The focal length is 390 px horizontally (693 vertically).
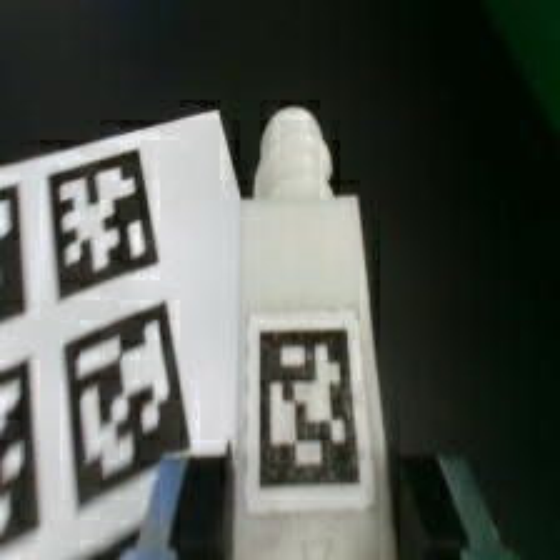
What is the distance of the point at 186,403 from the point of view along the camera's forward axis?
0.601 ft

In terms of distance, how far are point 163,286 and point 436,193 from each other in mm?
172

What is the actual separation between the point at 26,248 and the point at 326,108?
0.591 ft

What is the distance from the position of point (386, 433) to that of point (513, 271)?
0.375 feet

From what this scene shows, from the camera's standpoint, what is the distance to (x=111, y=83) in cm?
24.1

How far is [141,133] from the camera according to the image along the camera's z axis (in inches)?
9.14

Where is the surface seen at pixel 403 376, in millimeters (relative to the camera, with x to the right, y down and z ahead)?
(63, 30, 208)

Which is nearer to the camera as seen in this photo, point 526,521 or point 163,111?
point 526,521

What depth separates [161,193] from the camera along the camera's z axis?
8.66 inches

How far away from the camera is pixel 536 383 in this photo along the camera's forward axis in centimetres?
22.1

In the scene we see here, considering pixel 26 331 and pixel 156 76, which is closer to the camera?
pixel 26 331

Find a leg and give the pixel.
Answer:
(306, 351)

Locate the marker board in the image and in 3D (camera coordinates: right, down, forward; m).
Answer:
(88, 301), at (-0.095, 0.007, 0.192)

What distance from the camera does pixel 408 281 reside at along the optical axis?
0.229m

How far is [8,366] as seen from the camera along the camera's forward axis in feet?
0.577

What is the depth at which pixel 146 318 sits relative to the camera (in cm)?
19.4

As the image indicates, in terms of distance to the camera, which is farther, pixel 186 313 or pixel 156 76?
pixel 156 76

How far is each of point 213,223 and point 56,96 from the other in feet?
0.339

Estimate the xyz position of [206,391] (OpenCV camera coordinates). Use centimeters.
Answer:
(-3.7, 3.1, 18.7)
